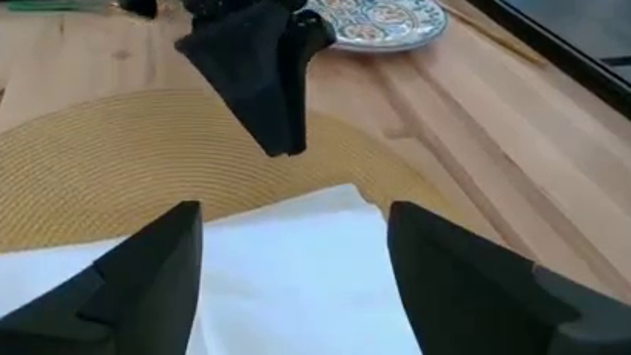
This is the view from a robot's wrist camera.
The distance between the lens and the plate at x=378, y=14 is 56.5 cm.
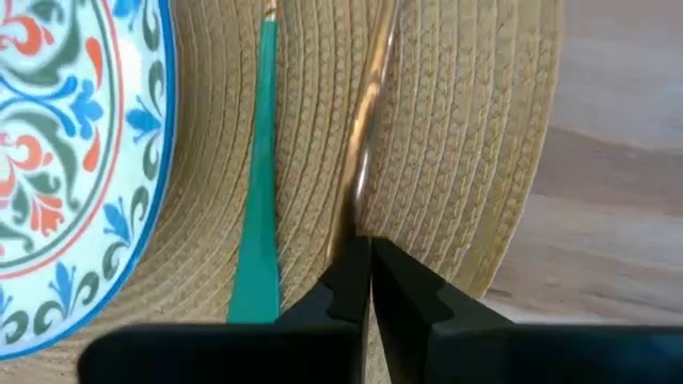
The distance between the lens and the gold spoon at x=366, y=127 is 9.9 cm.
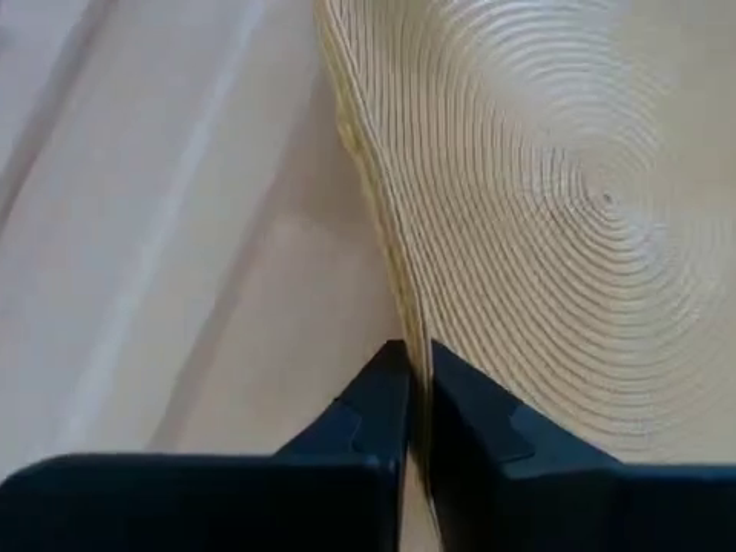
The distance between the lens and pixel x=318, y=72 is 24.3 cm.
